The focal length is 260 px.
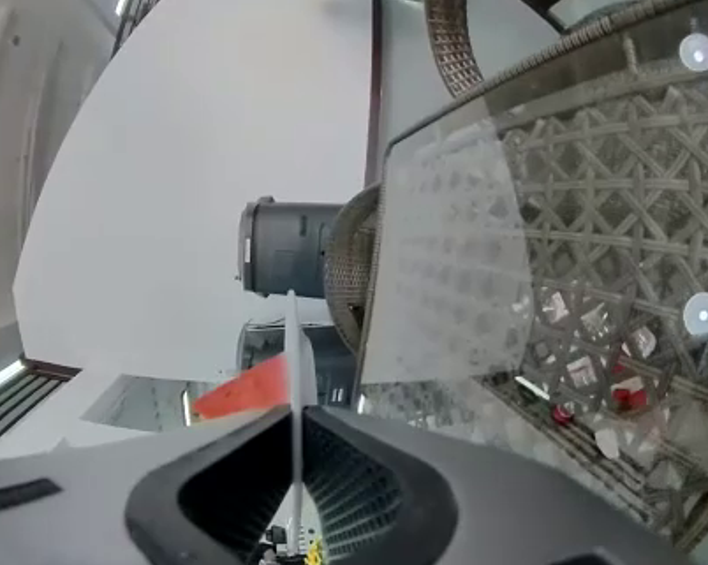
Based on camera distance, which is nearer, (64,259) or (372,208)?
(372,208)

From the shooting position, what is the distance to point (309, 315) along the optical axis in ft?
6.583

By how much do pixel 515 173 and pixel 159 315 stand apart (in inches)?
94.81

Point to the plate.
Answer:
(295, 340)

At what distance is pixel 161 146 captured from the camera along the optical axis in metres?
1.600

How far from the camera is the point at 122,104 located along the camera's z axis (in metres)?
1.404

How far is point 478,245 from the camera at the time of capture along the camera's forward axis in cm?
30.3

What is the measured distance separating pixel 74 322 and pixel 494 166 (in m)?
2.967

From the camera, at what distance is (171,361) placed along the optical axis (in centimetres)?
193.5

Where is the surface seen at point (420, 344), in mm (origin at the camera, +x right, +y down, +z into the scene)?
(101, 93, 404)

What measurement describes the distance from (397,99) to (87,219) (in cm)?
273.0

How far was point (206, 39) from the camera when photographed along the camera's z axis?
152.7 centimetres

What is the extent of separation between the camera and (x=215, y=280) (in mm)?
1942

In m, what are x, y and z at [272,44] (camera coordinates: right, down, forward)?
(-0.611, -2.043, 1.721)

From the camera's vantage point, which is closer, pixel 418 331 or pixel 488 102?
pixel 488 102

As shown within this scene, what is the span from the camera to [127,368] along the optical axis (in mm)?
1813

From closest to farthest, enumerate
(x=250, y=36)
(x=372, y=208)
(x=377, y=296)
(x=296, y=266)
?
(x=377, y=296), (x=372, y=208), (x=296, y=266), (x=250, y=36)

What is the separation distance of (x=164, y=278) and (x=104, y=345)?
918 mm
